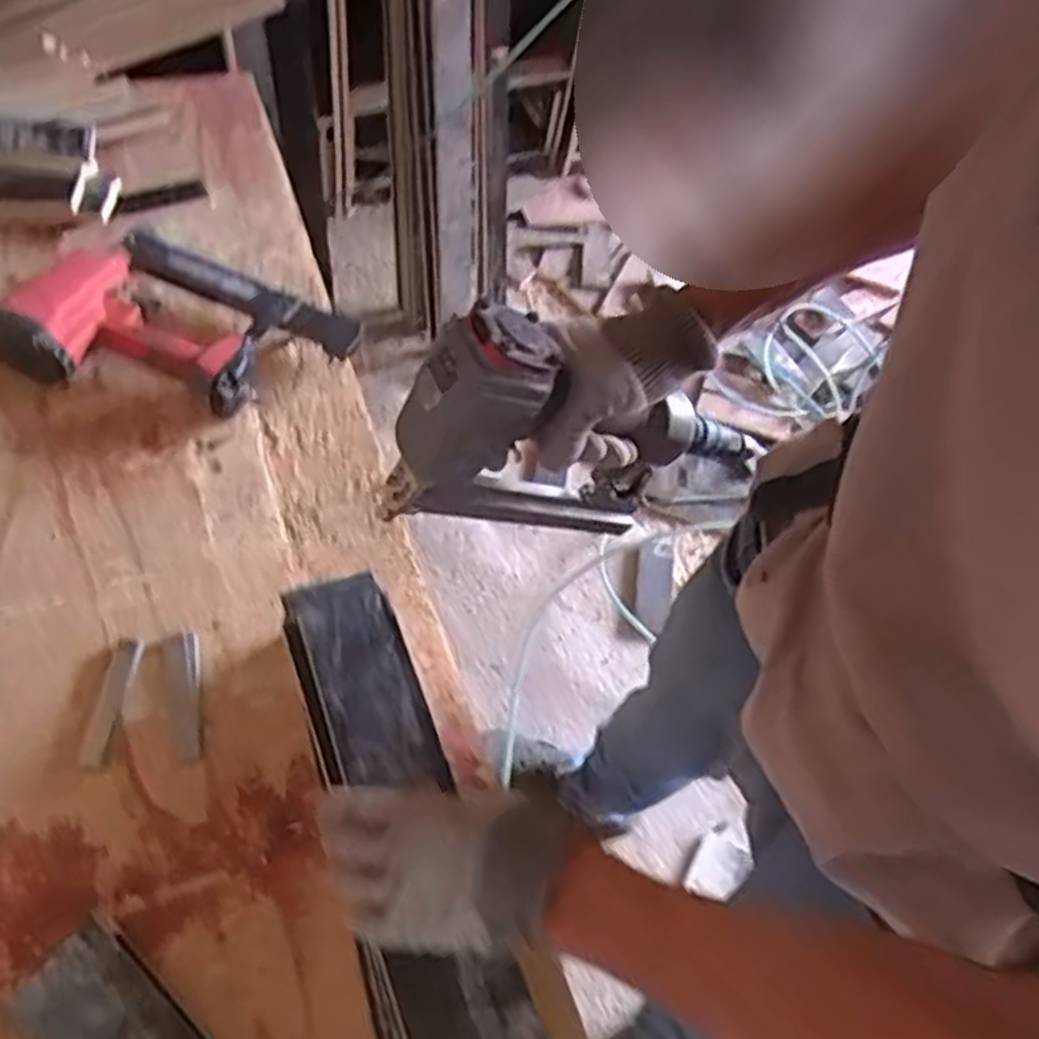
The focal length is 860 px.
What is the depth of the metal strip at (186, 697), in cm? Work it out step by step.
Edges: (183, 632), (187, 763)
True span ≈ 11.2 cm
Span in the image = sqrt((187 - 183)^2 + (763 - 632)^2) = 131 px
Distance from the camera = focal length * true span / span in the image = 860 * 11.2 / 131 = 73.5 cm
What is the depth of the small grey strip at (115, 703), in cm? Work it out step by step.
Edges: (132, 639), (87, 769)
True span ≈ 11.7 cm
Span in the image = sqrt((132 - 87)^2 + (769 - 639)^2) = 138 px
Distance from the camera = focal length * true span / span in the image = 860 * 11.7 / 138 = 72.9 cm
